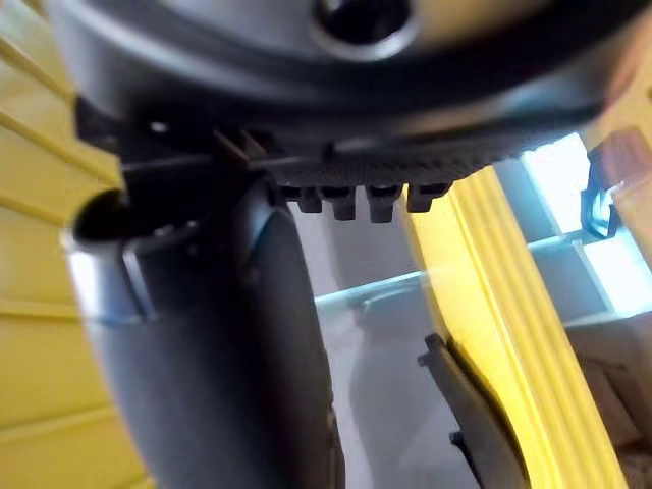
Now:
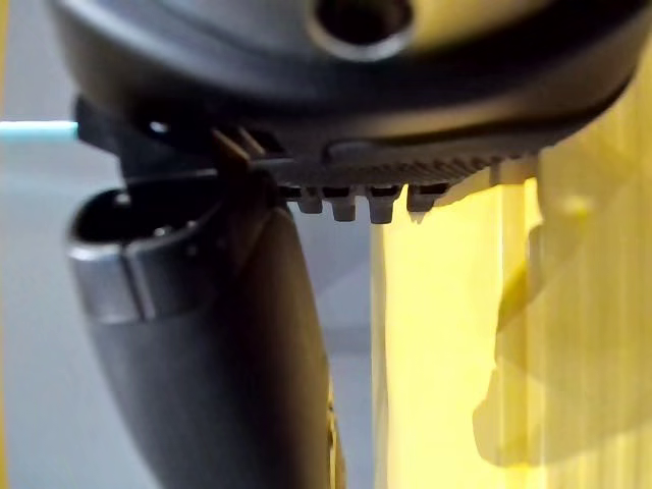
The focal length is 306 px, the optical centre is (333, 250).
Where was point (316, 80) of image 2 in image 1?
on the gripper
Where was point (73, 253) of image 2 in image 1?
on the gripper
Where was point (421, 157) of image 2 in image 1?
on the gripper
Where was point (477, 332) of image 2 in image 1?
out of view
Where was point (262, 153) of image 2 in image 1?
on the gripper
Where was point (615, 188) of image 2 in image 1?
out of view
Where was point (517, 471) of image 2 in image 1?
out of view
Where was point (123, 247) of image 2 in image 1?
on the gripper
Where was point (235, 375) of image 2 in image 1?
on the gripper
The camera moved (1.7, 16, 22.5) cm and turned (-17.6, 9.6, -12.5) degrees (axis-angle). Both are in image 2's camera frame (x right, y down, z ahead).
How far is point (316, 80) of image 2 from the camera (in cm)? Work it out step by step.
In image 1: it moves with the camera, so can't triangulate
Depth ≈ 4.8 cm
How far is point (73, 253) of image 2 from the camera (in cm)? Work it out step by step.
In image 1: it moves with the camera, so can't triangulate
Depth ≈ 4.1 cm
